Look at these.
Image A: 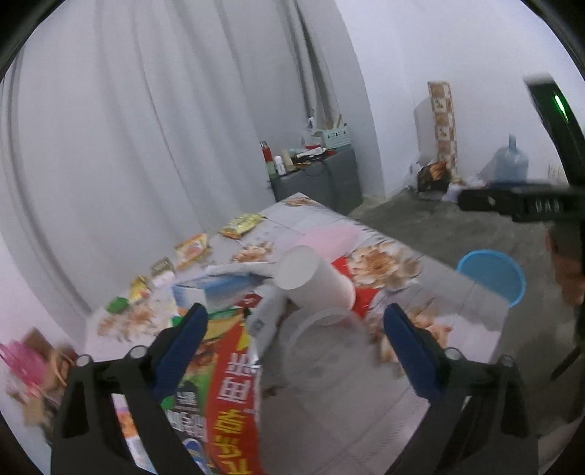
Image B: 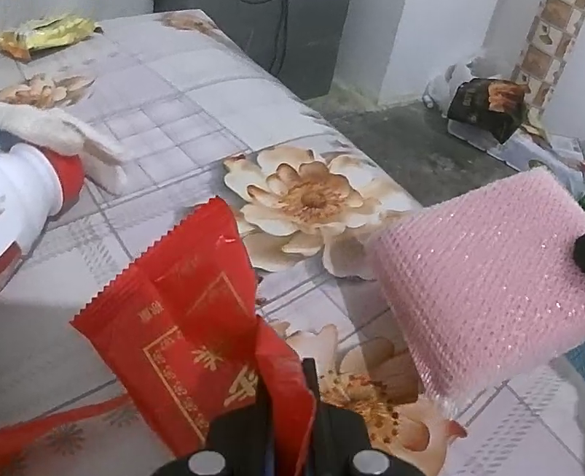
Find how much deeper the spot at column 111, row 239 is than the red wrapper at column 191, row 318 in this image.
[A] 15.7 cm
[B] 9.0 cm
[B] 9.0 cm
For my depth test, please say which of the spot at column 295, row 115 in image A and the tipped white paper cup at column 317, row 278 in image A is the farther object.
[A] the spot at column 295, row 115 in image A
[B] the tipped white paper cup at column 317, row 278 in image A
[A] the spot at column 295, row 115 in image A
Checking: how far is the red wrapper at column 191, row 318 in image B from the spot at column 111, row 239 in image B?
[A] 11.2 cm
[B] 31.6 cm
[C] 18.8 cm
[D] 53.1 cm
[A] 11.2 cm
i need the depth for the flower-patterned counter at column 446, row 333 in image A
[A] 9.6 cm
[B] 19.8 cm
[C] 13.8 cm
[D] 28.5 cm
[B] 19.8 cm
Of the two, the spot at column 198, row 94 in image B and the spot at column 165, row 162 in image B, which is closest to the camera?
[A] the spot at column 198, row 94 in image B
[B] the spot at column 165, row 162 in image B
[B] the spot at column 165, row 162 in image B
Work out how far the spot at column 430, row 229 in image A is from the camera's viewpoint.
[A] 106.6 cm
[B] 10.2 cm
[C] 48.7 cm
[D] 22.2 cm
[A] 106.6 cm
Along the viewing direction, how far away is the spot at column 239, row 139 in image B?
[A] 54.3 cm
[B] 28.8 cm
[B] 28.8 cm
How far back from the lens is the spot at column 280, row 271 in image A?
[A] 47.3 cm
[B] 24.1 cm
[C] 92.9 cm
[B] 24.1 cm
